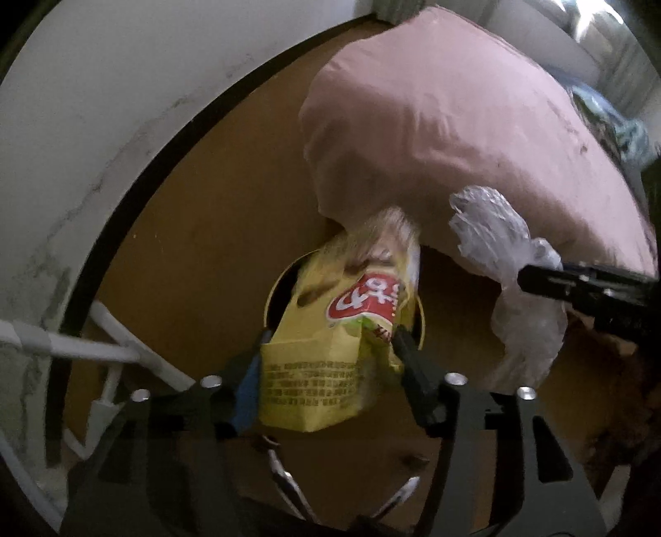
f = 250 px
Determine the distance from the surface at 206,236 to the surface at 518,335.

about 68.8 centimetres

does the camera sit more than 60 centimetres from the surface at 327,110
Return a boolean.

false

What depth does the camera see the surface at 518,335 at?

about 13.6 centimetres

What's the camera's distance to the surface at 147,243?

about 59.7 centimetres

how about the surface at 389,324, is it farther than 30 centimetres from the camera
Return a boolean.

false

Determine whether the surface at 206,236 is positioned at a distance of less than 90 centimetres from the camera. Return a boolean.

true

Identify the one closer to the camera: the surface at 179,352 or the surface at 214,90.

the surface at 179,352

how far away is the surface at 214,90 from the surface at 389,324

about 99.1 centimetres

